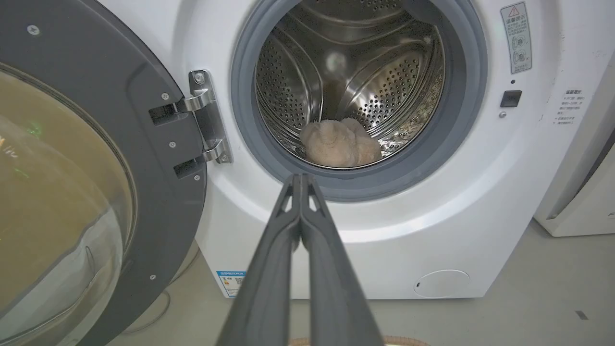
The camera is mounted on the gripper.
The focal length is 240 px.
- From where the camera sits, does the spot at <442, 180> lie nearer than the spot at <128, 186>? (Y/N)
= N.
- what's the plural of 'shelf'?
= The plural of 'shelf' is 'shelves'.
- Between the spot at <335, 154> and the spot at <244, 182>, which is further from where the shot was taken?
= spot at <335, 154>
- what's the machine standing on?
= It's standing on a plain, light greyish floor.
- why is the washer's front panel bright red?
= The front panel isn't red, it's white.
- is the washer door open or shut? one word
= Open
